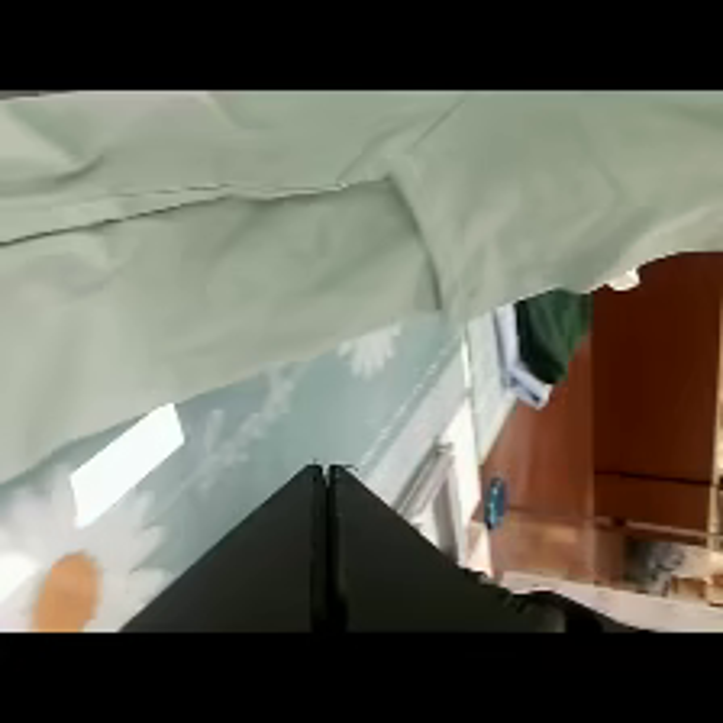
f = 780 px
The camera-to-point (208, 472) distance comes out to 0.42 m.
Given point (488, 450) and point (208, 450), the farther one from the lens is point (488, 450).
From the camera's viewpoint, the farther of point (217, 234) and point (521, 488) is point (521, 488).
